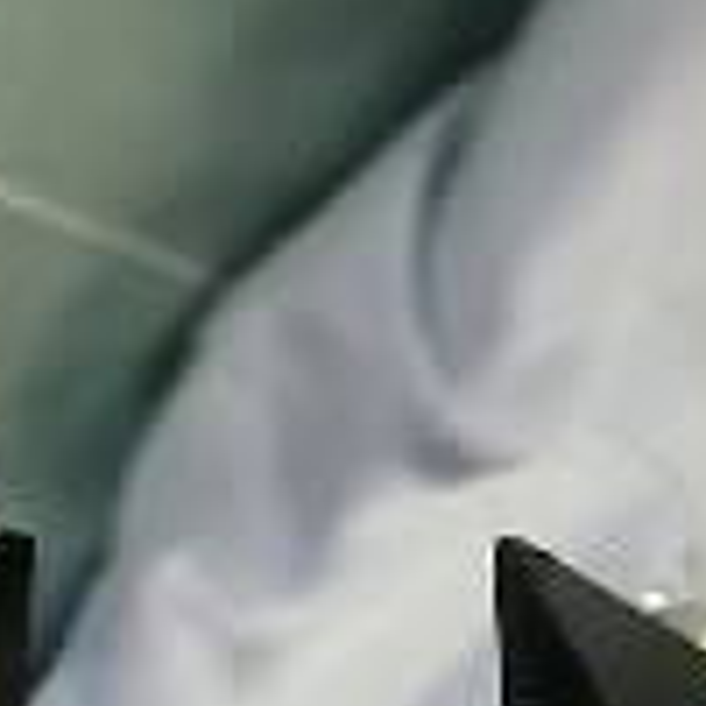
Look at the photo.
Query: Looking at this photo, what's the depth of point column 81, row 257?
Result: 16.5 centimeters
Query: distance from camera to point column 67, row 17?
Result: 14.3 centimeters
Query: depth from camera for point column 130, row 222
Result: 16.6 centimeters
